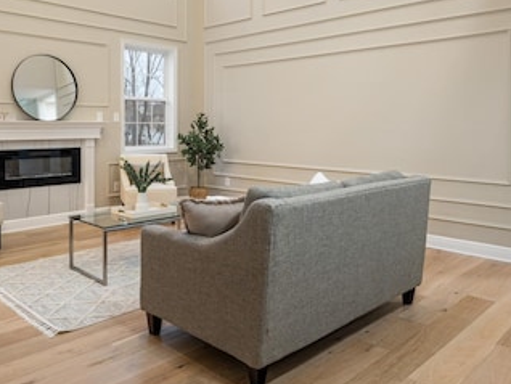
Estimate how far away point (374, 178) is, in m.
2.790
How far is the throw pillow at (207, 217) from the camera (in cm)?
232.6
